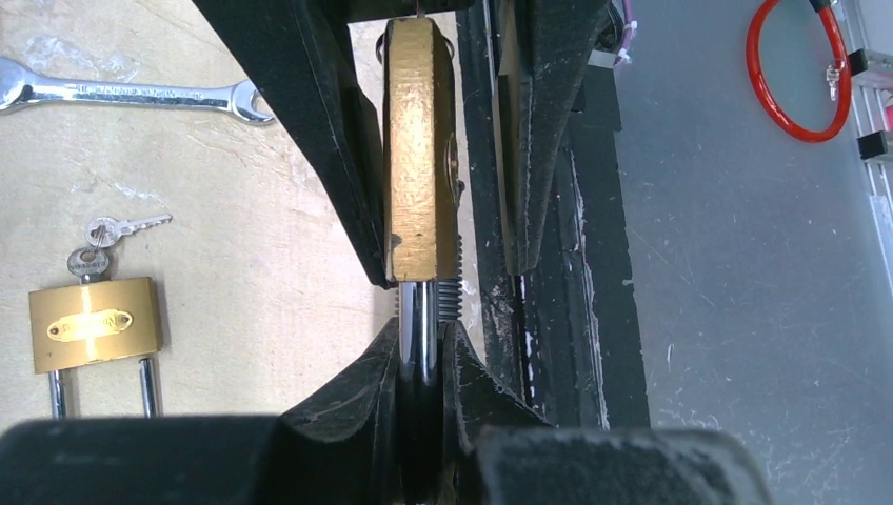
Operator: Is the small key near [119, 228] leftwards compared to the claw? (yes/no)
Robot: yes
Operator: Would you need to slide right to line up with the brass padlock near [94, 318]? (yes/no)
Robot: no
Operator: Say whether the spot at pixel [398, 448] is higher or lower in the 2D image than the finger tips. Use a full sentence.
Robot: In the 2D image, the spot at pixel [398, 448] appears lower than the finger tips.
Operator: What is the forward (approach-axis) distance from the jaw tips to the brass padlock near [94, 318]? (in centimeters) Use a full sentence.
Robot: Measured along the approach axis, the fingertips are short of the brass padlock near [94, 318] by 6.0 centimeters.
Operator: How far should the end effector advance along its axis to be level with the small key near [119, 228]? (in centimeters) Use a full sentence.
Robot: The along-axis distance from the fingertips to the small key near [119, 228] works out to 11.5 centimeters.
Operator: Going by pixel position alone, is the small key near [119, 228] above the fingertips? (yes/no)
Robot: Yes.
